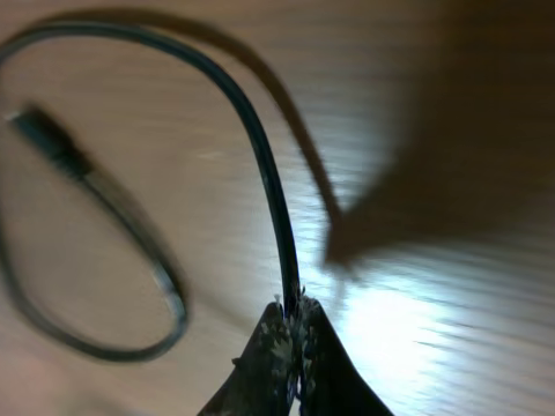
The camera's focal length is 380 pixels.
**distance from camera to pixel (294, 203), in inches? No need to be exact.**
about 4 inches

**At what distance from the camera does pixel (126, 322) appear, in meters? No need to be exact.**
about 0.17 meters

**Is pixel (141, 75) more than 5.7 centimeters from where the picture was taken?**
yes

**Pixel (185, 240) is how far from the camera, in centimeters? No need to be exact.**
about 13 centimeters

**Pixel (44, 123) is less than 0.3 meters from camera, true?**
yes

